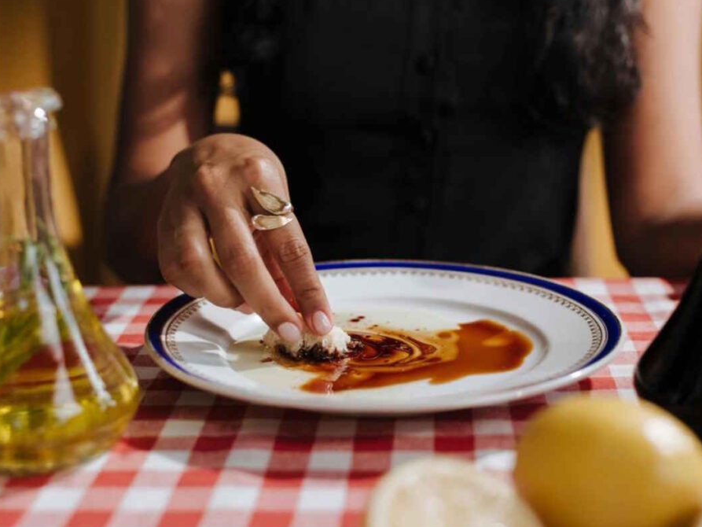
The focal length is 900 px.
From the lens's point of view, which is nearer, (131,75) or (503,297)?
(503,297)

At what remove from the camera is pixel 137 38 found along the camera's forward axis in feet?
5.07

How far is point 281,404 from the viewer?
25.9 inches

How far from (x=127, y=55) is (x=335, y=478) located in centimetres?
113

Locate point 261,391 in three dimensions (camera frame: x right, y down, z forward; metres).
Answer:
(-0.07, 0.10, 0.68)

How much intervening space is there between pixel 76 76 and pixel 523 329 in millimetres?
1119

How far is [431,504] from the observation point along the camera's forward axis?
474 millimetres

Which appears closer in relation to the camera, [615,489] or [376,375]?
[615,489]

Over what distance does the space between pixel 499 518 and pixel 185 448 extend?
288 millimetres

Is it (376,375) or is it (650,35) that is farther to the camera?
(650,35)

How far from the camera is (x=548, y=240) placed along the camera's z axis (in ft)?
5.29

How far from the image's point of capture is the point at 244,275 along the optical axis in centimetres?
83

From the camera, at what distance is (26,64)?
151 centimetres

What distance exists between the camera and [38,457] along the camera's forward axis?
621 millimetres

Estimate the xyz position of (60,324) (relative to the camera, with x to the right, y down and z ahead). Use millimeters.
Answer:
(-206, 43, 642)

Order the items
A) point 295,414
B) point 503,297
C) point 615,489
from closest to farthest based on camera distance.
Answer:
point 615,489 → point 295,414 → point 503,297

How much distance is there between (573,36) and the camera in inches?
56.7

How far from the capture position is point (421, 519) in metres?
0.46

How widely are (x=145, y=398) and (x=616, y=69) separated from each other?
1034 mm

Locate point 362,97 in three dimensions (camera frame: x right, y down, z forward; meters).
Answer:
(0.02, -0.27, 1.50)

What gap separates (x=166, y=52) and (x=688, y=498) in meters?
1.26

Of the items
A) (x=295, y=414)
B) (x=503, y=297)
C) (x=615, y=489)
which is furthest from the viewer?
(x=503, y=297)

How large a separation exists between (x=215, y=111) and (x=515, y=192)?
1.98 feet
